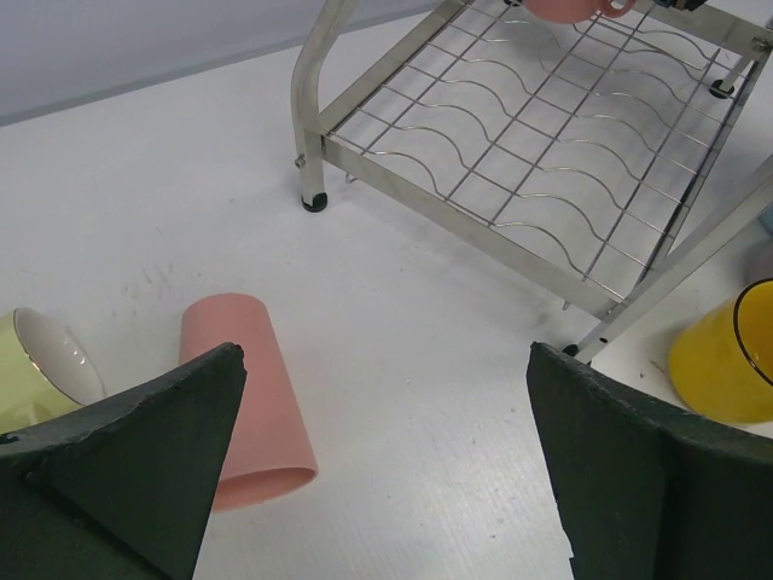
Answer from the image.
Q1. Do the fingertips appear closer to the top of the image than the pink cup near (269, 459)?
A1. yes

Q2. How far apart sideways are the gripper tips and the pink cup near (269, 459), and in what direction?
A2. 6.7 cm to the left

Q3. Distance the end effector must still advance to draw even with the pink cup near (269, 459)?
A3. approx. 1.8 cm

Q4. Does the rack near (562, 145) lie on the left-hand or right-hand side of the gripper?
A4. right

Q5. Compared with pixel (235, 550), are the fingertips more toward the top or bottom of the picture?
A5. top

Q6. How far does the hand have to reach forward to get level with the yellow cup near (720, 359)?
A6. approx. 8.7 cm

